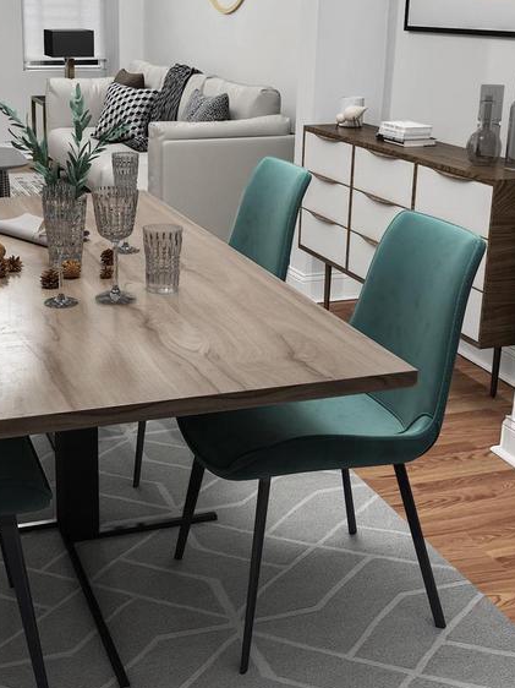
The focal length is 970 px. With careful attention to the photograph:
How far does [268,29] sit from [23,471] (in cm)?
413

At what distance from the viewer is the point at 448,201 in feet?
11.5

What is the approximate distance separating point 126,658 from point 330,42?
313 centimetres

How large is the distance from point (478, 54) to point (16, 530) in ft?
9.26

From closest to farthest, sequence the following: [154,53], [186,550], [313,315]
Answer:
[313,315], [186,550], [154,53]

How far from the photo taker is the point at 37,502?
1863 mm

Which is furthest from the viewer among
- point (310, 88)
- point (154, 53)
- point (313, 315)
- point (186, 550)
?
point (154, 53)

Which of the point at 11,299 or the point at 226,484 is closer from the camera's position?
the point at 11,299

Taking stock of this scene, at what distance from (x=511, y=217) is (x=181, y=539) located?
1599 mm

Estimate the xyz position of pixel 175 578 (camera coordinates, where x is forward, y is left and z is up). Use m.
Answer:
(2.45, 0.21, -0.58)

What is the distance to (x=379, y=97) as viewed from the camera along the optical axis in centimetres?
457

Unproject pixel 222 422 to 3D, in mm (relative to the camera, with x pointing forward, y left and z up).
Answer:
(2236, 83, -178)

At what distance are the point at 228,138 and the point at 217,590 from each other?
2.92m

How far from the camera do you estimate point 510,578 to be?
254 cm

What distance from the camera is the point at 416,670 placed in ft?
7.14

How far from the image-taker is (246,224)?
3.00 meters

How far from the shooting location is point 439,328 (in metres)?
2.12

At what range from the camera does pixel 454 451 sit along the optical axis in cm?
325

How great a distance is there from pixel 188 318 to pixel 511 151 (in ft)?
6.49

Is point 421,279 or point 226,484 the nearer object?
point 421,279

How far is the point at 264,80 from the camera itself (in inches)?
220

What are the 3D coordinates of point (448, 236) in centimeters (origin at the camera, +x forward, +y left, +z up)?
(216, -41, 24)

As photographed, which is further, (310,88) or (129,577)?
(310,88)
